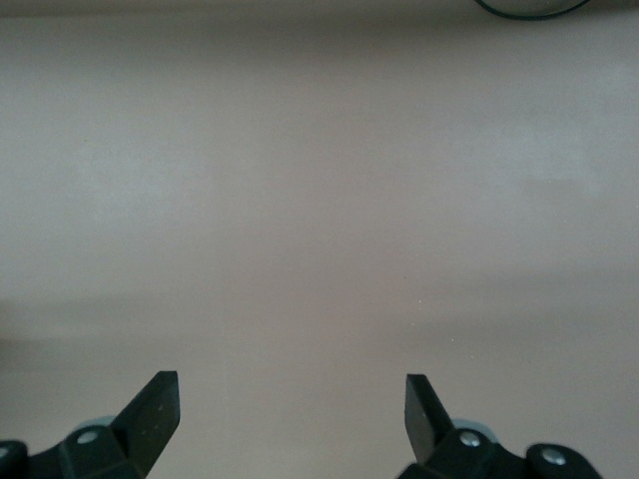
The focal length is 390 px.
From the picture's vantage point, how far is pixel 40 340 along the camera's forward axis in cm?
58.7

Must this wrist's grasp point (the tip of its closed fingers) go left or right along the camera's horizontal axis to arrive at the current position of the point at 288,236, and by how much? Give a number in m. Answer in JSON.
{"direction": "left", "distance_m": 0.040}

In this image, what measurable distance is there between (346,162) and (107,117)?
1.177 ft

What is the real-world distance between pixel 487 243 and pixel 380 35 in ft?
1.131

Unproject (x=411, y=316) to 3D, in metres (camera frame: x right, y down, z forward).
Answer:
(0.136, 0.115, 0.586)

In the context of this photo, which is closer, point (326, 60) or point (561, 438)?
point (326, 60)

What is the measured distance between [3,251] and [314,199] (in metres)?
0.476

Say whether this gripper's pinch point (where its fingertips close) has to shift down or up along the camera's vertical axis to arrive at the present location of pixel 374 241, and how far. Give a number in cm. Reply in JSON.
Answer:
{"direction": "up", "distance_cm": 5.8}

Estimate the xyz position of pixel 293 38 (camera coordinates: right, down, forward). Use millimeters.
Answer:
(-42, -294, 556)

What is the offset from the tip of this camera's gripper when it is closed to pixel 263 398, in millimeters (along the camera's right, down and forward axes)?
(-80, 183, 430)

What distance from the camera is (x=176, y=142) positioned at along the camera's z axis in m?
0.567

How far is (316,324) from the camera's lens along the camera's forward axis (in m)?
0.587

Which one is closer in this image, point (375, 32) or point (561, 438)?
point (375, 32)

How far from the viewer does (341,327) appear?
587 millimetres

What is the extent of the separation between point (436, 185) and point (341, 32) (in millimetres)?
261

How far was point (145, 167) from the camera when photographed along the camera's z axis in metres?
0.569

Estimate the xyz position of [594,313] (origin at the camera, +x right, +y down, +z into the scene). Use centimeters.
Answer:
(41.7, 11.1, 58.6)

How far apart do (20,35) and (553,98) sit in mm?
781

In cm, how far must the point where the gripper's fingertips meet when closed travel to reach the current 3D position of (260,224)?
42.9

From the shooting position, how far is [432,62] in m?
0.560

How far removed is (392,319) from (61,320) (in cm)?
50.6

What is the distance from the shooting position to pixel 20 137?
565 millimetres

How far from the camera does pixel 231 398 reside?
1.946 ft

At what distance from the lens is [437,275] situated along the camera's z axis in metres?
0.582
